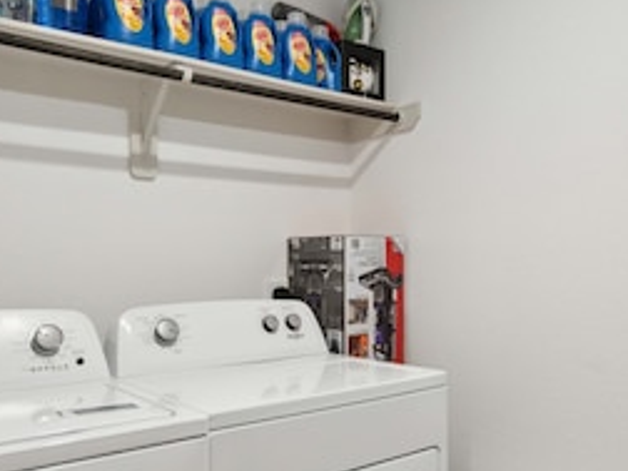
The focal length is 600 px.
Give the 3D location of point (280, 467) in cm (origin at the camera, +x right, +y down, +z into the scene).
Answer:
(-7, 49, 123)

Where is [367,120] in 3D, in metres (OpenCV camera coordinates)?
(0.22, -0.43, 2.33)

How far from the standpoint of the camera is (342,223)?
8.00 ft

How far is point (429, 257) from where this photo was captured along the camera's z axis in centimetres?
209

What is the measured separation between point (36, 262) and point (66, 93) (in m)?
0.51

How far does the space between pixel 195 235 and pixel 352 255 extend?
53 centimetres

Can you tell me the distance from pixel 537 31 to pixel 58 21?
52.8 inches

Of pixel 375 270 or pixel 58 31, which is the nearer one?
pixel 58 31

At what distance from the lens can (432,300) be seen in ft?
6.79

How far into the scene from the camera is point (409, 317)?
85.0 inches

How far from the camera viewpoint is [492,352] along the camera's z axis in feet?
6.09

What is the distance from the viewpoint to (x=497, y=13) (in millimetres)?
1908

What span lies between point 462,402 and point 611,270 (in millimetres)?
672

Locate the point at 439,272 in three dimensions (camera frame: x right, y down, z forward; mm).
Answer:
(443, 138, 2048)

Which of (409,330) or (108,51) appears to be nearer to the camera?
(108,51)

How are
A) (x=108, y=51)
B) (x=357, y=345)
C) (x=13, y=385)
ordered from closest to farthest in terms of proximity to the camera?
1. (x=13, y=385)
2. (x=108, y=51)
3. (x=357, y=345)

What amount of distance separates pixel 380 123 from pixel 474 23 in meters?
0.49

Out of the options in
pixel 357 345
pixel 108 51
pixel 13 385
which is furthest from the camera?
pixel 357 345

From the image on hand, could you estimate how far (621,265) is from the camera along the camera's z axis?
5.05 ft

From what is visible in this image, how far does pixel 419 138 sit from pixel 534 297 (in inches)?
28.4

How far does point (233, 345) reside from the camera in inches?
68.5

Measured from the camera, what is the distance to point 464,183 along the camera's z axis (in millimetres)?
1977
